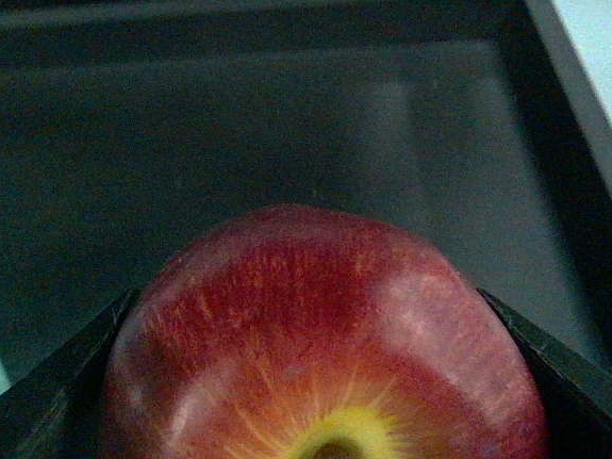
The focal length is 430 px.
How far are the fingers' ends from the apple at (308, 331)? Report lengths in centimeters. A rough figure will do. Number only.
4
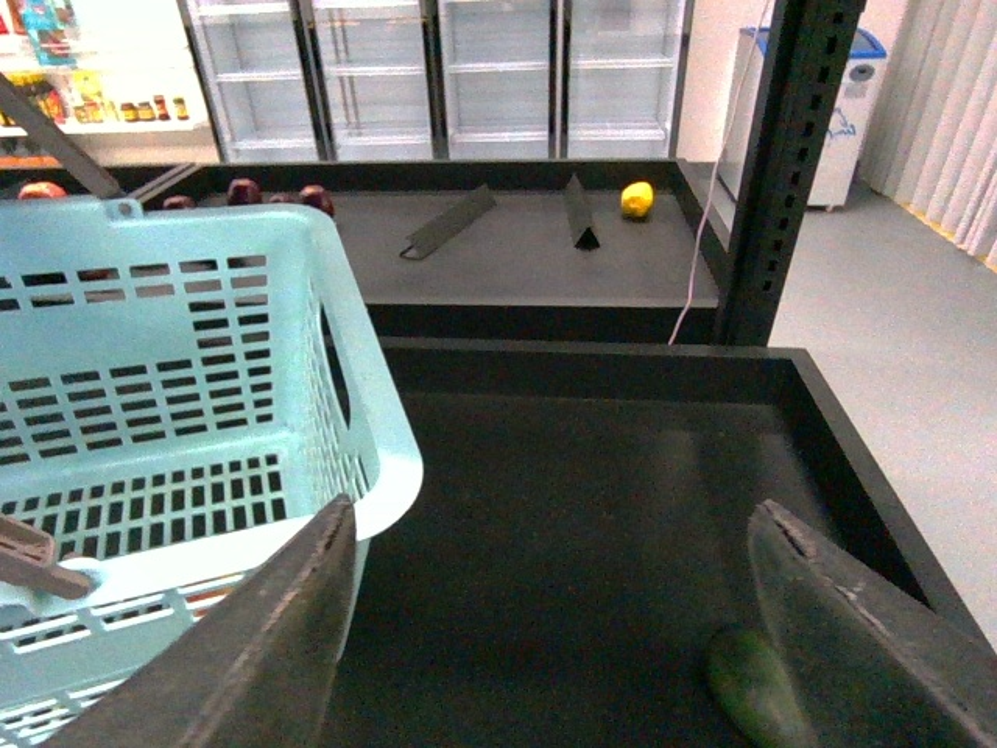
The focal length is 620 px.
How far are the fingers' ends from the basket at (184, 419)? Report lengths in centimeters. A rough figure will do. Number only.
44
